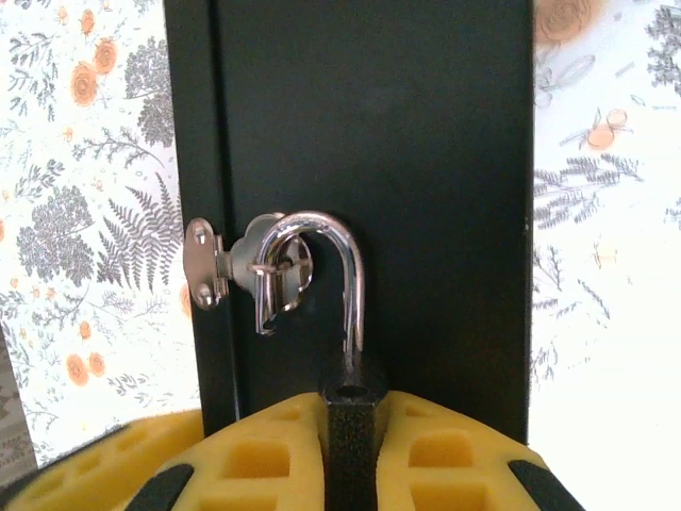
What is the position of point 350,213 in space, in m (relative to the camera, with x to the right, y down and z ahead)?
(0.002, -0.009, 0.092)

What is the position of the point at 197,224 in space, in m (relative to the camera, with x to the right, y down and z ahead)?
(-0.038, -0.008, 0.107)

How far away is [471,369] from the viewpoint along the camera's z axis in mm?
85

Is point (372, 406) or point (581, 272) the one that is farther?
point (581, 272)

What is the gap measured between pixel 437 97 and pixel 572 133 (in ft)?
0.583

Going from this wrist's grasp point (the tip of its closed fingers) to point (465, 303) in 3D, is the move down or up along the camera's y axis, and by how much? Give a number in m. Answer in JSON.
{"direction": "up", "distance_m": 0.026}

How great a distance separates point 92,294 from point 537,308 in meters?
0.422

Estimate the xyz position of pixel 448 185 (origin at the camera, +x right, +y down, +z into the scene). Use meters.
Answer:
(0.021, -0.014, 0.082)

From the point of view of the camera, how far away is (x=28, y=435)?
592 millimetres

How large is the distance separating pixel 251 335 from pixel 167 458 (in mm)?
53

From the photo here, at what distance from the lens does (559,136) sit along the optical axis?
223mm

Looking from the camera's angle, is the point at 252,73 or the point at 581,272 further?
the point at 581,272

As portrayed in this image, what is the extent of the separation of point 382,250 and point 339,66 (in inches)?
1.60

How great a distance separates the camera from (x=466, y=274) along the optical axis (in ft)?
0.273

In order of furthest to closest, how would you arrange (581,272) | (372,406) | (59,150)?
(59,150) → (581,272) → (372,406)

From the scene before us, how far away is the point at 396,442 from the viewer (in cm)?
7.0

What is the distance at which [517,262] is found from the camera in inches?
3.10

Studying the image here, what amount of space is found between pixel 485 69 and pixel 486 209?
26 millimetres

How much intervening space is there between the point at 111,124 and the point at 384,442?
41.2 centimetres

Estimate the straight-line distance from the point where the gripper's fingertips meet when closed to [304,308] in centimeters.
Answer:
2.6

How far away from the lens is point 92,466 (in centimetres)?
12.4

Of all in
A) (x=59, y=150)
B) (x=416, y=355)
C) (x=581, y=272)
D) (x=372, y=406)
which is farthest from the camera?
(x=59, y=150)

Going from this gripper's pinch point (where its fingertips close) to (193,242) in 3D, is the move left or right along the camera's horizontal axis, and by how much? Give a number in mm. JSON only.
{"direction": "left", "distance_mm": 40}

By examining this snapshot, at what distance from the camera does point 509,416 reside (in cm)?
8.3

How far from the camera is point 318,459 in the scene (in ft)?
0.215

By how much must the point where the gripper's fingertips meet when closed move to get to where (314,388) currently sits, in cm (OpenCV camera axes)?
(-0.8, -0.3, 0.9)

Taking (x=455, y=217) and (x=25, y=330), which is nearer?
(x=455, y=217)
